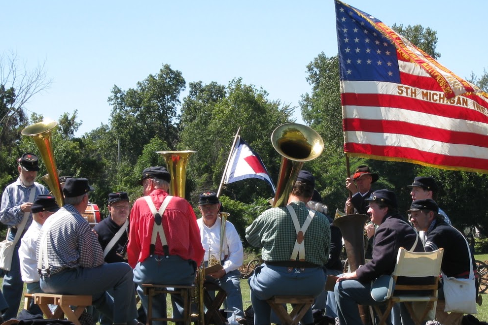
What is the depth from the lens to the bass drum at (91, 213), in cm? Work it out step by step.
Opposite edges: (92, 203), (92, 227)
Real span across the view ≈ 31.3 cm
Span in pixels = 227 - 203 = 24 px
Focal length ≈ 770 px
Distance from the camera = focal length · real span / span in pixels = 770 · 31.3 / 24 = 1004.2 cm
